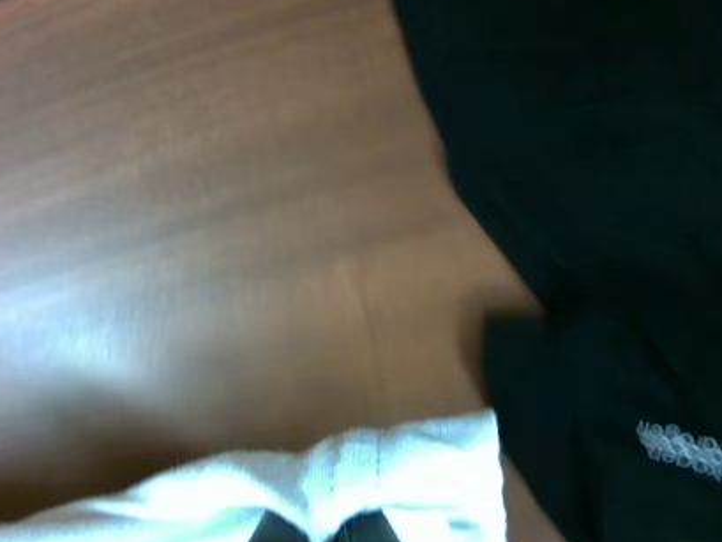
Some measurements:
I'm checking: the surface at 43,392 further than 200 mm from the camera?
yes
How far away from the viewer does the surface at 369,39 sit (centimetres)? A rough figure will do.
about 41 cm
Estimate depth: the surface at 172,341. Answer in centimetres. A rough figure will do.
about 42 cm
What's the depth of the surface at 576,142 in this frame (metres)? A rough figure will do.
about 0.37 m
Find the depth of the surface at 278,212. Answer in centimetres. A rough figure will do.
about 41 cm
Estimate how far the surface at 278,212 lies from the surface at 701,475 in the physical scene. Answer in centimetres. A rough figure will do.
about 32 cm
